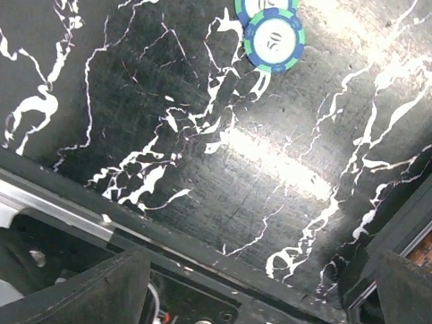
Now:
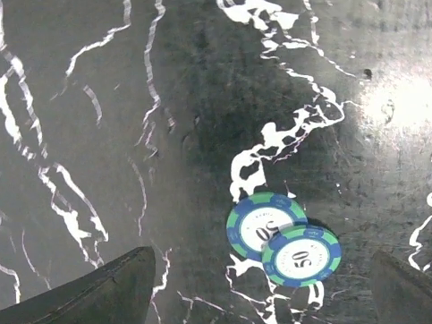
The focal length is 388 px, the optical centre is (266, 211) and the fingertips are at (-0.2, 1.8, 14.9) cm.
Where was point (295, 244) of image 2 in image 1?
[279, 23]
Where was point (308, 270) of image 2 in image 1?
[271, 55]
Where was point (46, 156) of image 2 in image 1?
out of view
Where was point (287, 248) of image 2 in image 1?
[273, 22]
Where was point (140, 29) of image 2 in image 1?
out of view
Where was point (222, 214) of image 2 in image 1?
out of view
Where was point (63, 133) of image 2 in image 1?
out of view
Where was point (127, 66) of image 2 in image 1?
out of view
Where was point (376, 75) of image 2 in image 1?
out of view
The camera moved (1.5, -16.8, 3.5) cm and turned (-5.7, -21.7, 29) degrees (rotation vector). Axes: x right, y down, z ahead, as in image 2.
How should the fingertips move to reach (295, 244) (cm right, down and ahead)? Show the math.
In image 1: (279, 23)
Lens distortion: small
Without the rotation = (279, 23) rotated by (5.7, 21.7, -29) degrees = (316, -54)
Disparity in y = -54 − 244 = -298 px
Pixels from centre = -54 − 211 = -265 px
Depth = (focal length × move down − pixels from centre × move ahead) ÷ disparity = (388 × (-16.8) − (-265) × 3.5) ÷ (-298) = (-6518.4 − (-927.5)) ÷ (-298) = -5590.9 ÷ (-298) = 18.8 cm
Right of the camera = (x − centre x) × depth ÷ focal length = (295 − 266) × 18.8 ÷ 388 = 1.4 cm
Down from the camera = (y − centre y) × depth ÷ focal length = (244 − 211) × 18.8 ÷ 388 = 1.6 cm
From the fingertips = (right, down, depth) − fingertips = (1.4, 1.6, 18.8) − (-0.2, 1.8, 14.9) = (1.6, -0.2, 3.9) cm
Would the fingertips close on that exact spot? no
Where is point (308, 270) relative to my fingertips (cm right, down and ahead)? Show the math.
In image 1: (271, 55)
Lens distortion: small
Without the rotation = (271, 55) rotated by (5.7, 21.7, -29) degrees = (326, -17)
Disparity in y = -17 − 270 = -287 px
Pixels from centre = -17 − 211 = -228 px
Depth = (focal length × move down − pixels from centre × move ahead) ÷ disparity = (388 × (-16.8) − (-228) × 3.5) ÷ (-287) = (-6518.4 − (-798)) ÷ (-287) = -5720.4 ÷ (-287) = 19.9 cm
Right of the camera = (x − centre x) × depth ÷ focal length = (308 − 266) × 19.9 ÷ 388 = 2.2 cm
Down from the camera = (y − centre y) × depth ÷ focal length = (270 − 211) × 19.9 ÷ 388 = 3.0 cm
From the fingertips = (right, down, depth) − fingertips = (2.2, 3.0, 19.9) − (-0.2, 1.8, 14.9) = (2.4, 1.2, 5.0) cm
Would the fingertips close on that exact spot? no
